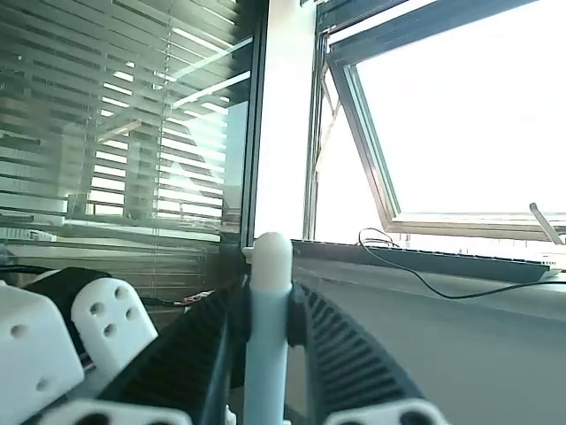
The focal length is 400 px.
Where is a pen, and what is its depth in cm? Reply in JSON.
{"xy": [267, 302], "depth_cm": 12.1}
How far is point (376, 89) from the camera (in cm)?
100.2
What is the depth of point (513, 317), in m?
0.439
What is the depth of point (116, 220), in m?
0.702
